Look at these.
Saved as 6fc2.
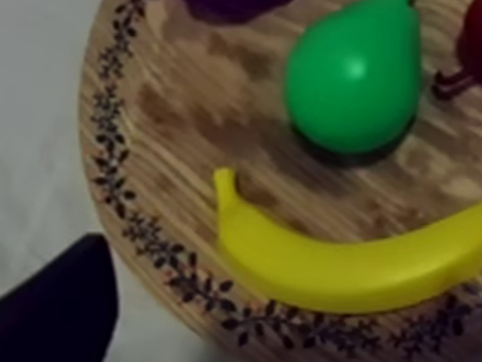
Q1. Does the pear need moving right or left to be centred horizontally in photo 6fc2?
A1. left

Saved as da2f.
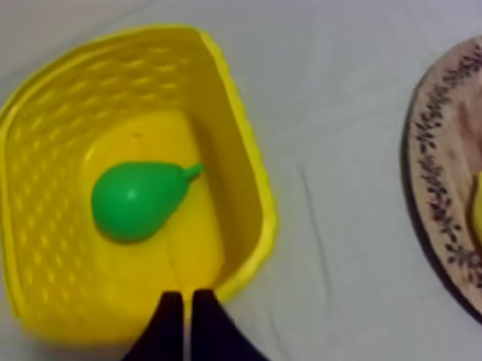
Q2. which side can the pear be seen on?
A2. left

